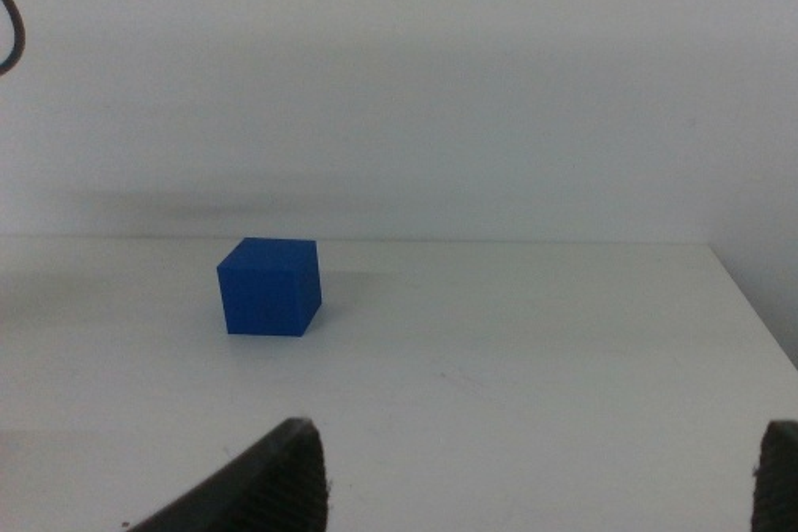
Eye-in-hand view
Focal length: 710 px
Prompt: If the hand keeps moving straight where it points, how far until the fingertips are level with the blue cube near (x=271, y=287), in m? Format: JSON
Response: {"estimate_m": 0.346}

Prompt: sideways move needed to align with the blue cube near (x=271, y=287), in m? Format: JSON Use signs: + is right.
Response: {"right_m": -0.164}

